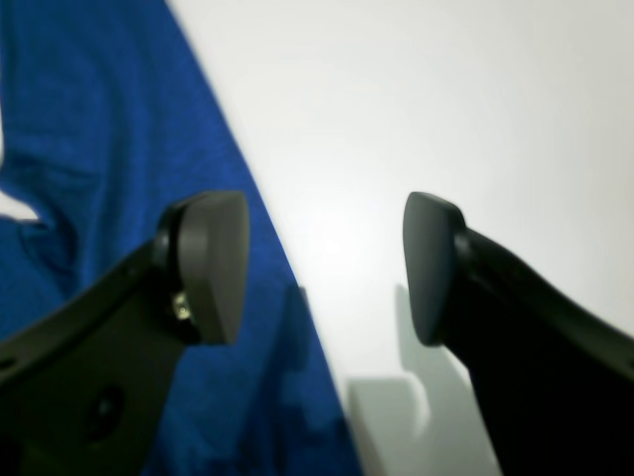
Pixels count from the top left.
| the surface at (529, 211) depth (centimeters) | 21.1 |
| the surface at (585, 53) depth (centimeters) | 22.1 |
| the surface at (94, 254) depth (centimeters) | 23.4 |
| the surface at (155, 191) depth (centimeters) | 23.6 |
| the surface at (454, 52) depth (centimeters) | 23.2 |
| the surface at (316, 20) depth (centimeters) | 24.5 |
